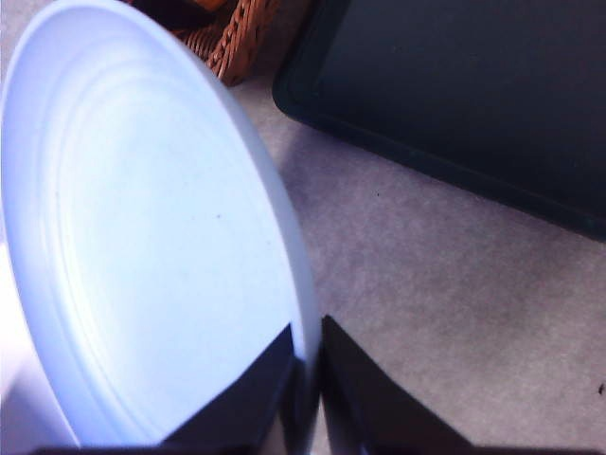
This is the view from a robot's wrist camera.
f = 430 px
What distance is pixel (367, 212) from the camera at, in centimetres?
Approx. 29.4 cm
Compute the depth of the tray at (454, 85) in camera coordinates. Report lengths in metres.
Approx. 0.279 m
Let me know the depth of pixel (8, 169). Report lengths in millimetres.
Approx. 193 mm
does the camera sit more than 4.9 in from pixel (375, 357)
Yes
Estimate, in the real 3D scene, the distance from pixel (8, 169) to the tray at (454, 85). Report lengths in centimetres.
Approx. 25.4 cm
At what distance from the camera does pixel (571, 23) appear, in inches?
Approx. 10.0 in
